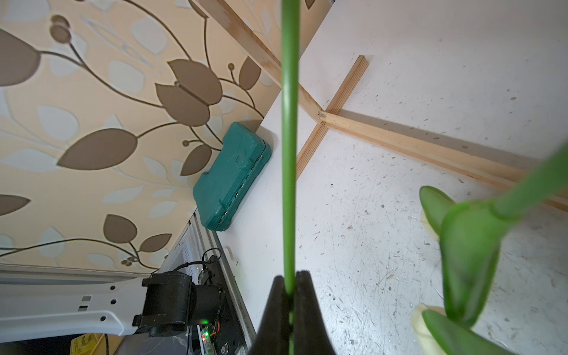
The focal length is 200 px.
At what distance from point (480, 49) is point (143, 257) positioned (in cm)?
90.8

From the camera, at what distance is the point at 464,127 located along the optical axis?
24.5 cm

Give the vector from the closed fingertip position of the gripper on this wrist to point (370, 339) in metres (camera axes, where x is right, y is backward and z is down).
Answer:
(0.095, -0.135, 0.129)

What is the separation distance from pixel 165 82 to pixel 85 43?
0.449ft

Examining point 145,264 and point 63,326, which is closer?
point 63,326

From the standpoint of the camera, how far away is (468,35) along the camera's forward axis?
0.924ft

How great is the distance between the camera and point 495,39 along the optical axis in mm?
257

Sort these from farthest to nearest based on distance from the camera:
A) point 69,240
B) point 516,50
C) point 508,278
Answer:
point 69,240 > point 516,50 > point 508,278

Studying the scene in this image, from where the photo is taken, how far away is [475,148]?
0.231m

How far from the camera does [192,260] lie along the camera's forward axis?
0.554 m

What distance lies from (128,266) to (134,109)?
46.3 cm

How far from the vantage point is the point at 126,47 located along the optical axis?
414 millimetres

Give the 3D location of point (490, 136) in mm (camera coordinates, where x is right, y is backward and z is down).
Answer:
(229, -225, -39)

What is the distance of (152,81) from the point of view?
45.8 cm

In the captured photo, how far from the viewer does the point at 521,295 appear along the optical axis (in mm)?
172

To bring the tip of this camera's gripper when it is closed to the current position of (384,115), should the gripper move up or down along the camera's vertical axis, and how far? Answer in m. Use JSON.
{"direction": "up", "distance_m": 0.139}

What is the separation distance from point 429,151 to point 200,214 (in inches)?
19.47

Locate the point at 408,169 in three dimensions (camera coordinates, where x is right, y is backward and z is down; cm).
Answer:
(16.3, -27.0, -0.6)

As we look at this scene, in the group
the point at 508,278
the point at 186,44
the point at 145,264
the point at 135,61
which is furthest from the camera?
the point at 145,264

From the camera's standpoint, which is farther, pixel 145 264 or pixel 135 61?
pixel 145 264

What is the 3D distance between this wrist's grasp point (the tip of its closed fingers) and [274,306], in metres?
0.021

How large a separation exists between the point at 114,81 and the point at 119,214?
1.065ft

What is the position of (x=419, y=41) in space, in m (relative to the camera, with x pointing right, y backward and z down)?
(0.219, -0.332, -0.207)

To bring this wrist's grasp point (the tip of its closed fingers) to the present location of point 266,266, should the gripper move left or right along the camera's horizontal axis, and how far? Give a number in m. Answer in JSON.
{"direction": "left", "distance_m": 0.042}

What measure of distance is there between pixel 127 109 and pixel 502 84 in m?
0.661

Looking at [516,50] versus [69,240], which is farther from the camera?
[69,240]

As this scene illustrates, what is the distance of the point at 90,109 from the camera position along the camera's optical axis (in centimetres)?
42.3
